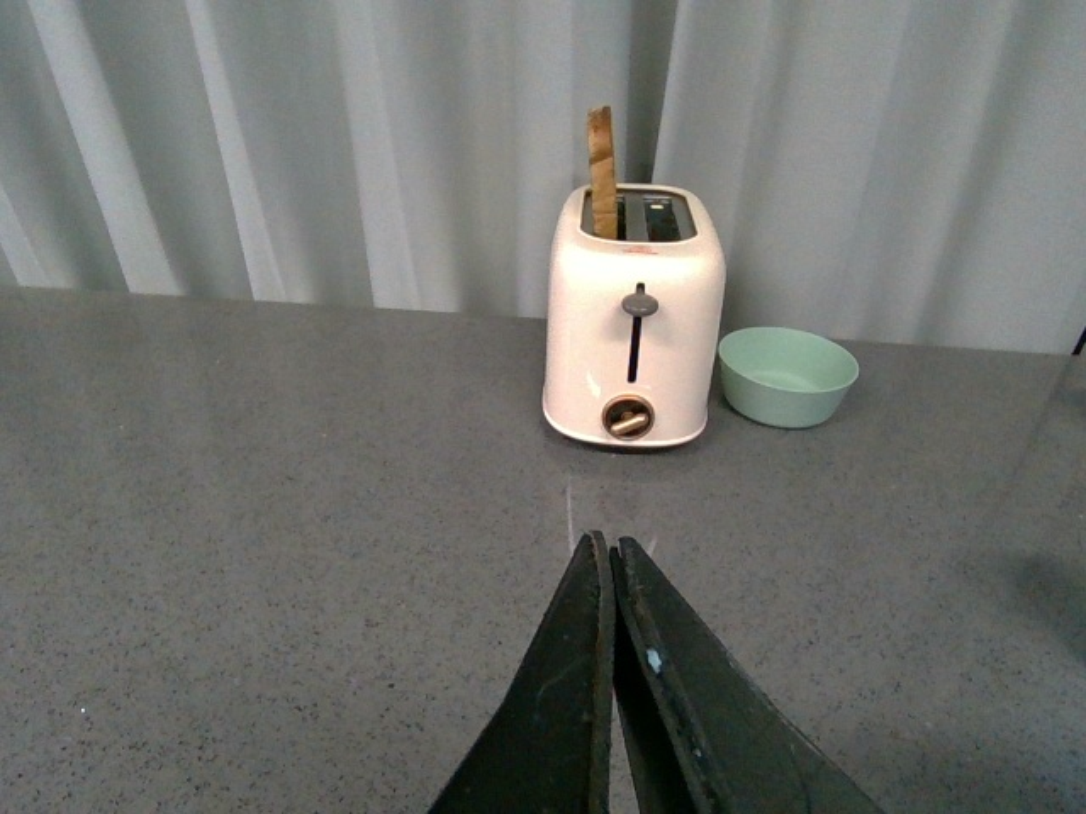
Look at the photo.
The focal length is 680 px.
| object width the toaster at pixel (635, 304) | 123 mm |
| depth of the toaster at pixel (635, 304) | 446 mm |
